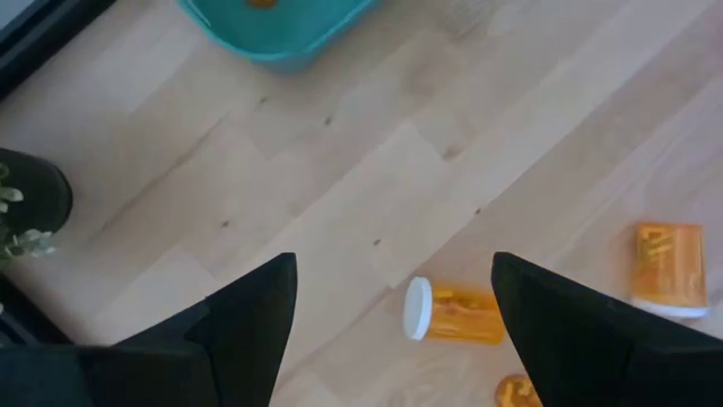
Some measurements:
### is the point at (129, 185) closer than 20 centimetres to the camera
No

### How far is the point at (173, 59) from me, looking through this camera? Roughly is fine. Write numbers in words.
Twenty-seven centimetres

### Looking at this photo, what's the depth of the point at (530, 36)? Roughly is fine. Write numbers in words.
Twenty-nine centimetres

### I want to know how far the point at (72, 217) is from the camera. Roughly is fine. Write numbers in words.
Twenty-seven centimetres

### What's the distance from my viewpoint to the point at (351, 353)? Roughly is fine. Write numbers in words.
Twenty-nine centimetres

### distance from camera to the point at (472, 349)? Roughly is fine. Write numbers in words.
Thirty centimetres

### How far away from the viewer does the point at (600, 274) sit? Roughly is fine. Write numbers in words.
Thirty centimetres

